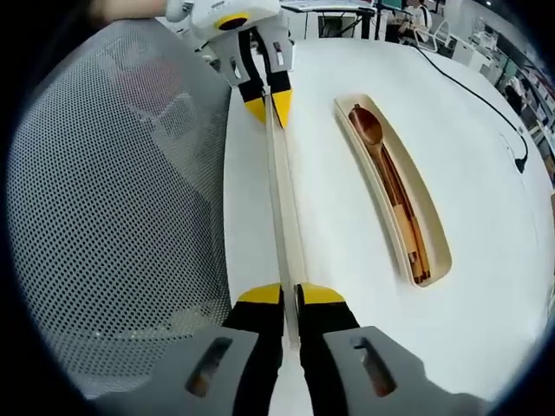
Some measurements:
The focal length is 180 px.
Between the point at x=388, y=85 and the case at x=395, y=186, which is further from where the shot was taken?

The more distant is the point at x=388, y=85.

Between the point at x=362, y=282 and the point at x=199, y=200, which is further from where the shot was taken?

The more distant is the point at x=199, y=200.

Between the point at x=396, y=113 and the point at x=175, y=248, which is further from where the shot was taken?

The more distant is the point at x=396, y=113.

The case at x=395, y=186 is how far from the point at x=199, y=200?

About 21.7 cm apart.

